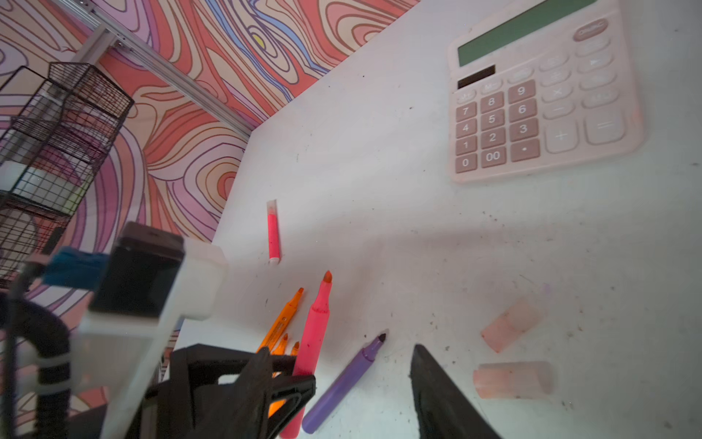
If a detector's box for the purple pen near (364, 359) landed squarely on the pale pink translucent cap near (520, 317), is the box displaced to the left or right of where it belongs?
(a) right
(b) left
a
If a cover slid in from the right edge of the image, would the purple pen near (364, 359) be hidden after or before the pale pink translucent cap near (520, 317)?
(a) after
(b) before
a
